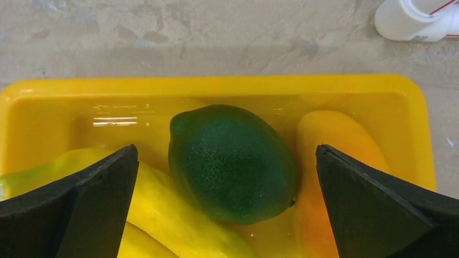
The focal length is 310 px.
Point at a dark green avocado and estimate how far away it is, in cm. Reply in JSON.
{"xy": [233, 164], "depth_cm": 16.8}
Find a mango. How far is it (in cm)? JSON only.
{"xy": [314, 203], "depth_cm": 18.3}
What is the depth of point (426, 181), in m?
0.171
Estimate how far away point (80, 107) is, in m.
0.192
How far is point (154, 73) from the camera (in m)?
0.237
